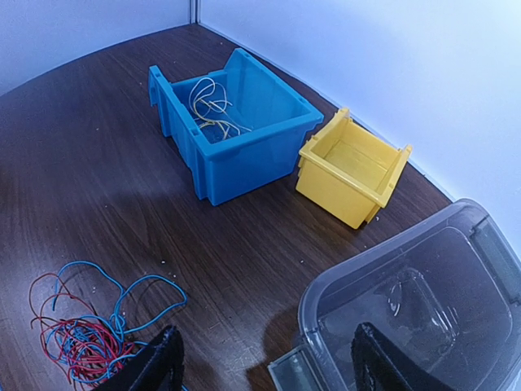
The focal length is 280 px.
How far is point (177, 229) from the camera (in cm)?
32.5
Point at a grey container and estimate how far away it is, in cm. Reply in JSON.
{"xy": [438, 287], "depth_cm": 29.4}
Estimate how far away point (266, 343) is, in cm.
25.8
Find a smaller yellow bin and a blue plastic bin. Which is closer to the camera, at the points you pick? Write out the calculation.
Smaller yellow bin: at (362, 173), depth: about 42.3 cm
Blue plastic bin: at (229, 167), depth: about 30.2 cm
Depths: 30.2 < 42.3
Closer to the camera: blue plastic bin
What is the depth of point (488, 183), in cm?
37.7
